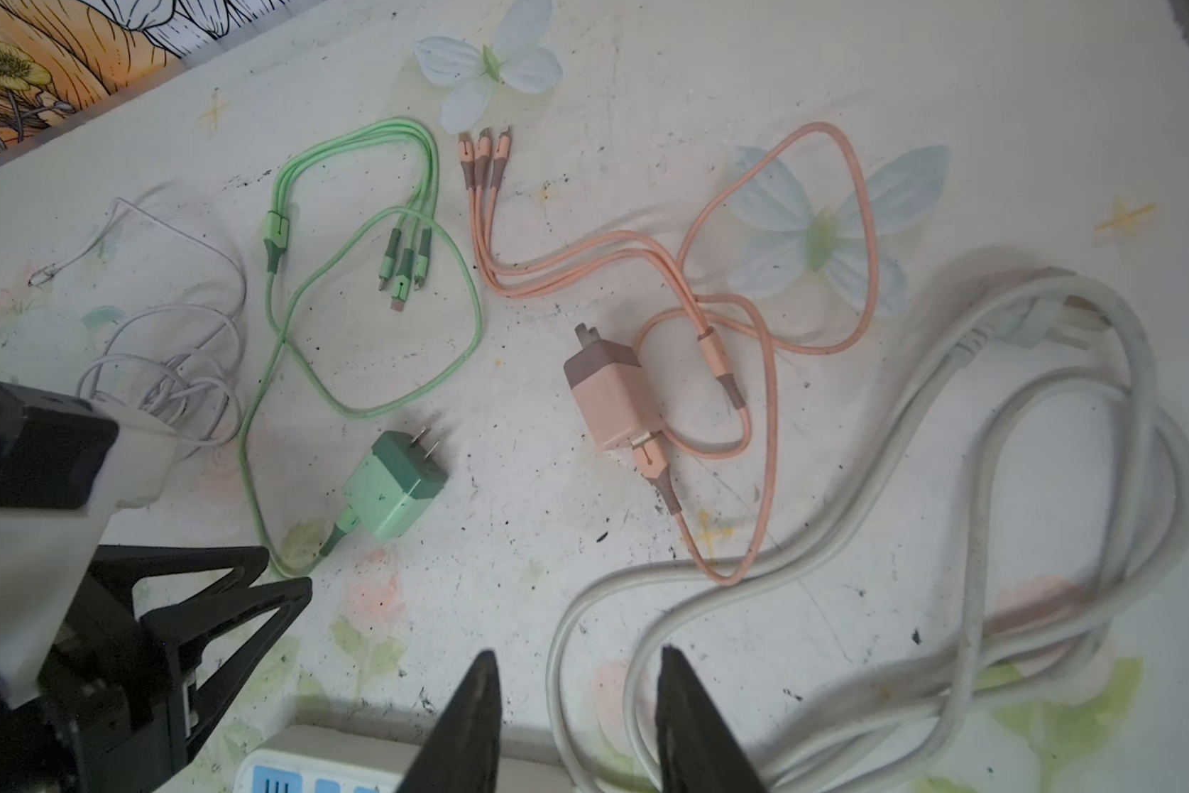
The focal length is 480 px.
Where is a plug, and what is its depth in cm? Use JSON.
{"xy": [395, 483], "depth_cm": 26.6}
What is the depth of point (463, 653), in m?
0.270
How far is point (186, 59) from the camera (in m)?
0.443
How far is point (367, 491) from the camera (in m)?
0.272
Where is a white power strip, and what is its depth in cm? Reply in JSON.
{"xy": [314, 764], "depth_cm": 25.5}
